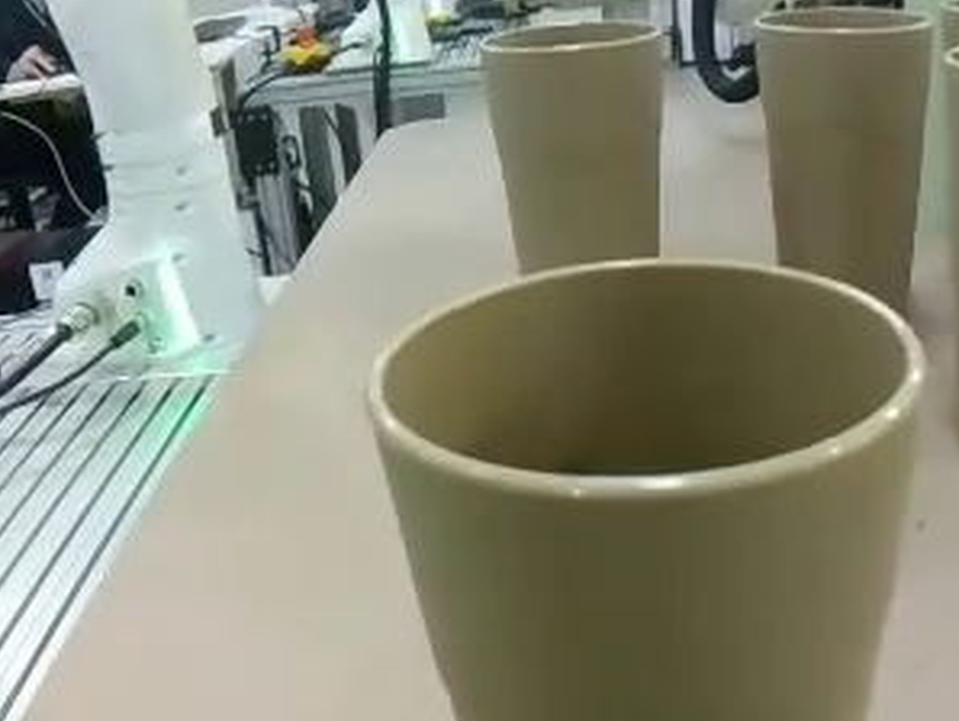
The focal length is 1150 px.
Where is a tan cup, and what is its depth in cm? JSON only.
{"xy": [577, 403], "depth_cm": 22.7}
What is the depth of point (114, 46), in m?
0.85
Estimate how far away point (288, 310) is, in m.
0.68
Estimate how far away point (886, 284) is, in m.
0.55
